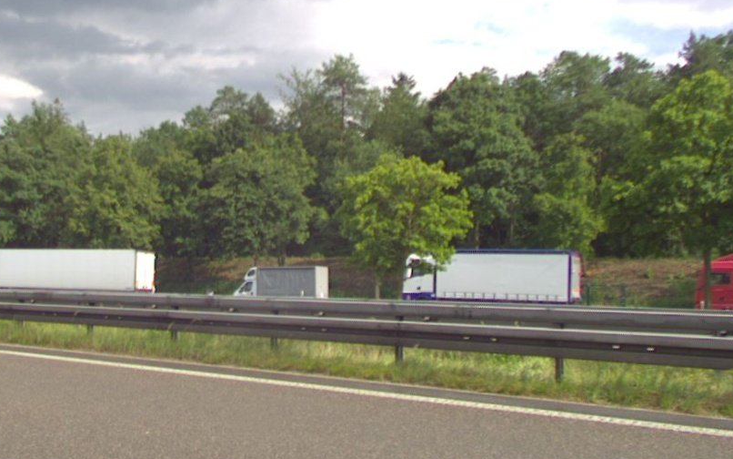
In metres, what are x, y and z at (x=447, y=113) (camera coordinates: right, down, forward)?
(5.75, -8.51, 72.08)

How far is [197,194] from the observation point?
253ft

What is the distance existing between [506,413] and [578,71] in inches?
3044

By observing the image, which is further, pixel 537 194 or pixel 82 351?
pixel 537 194

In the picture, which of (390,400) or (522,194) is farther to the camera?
(522,194)

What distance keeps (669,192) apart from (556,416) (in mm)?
28414

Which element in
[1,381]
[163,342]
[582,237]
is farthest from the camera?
[582,237]

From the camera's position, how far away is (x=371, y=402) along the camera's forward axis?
973cm

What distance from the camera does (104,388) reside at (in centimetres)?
1024

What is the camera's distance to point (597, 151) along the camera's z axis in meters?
74.6

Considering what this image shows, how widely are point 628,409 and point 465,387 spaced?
1712 millimetres

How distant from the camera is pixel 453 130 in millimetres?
68335

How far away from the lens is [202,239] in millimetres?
68871

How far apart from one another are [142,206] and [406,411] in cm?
6576

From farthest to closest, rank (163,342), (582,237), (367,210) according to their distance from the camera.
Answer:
(582,237) > (367,210) > (163,342)

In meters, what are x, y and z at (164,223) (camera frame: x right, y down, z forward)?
(-17.35, -0.55, 76.83)

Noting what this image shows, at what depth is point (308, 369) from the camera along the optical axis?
38.9 feet

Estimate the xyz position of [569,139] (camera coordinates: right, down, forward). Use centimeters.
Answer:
(1376, -607, 6906)

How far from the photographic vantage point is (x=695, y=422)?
947 centimetres

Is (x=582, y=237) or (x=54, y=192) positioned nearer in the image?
(x=582, y=237)

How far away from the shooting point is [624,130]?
237ft

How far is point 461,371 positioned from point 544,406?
1.45 m

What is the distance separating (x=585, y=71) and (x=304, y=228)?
27356 mm
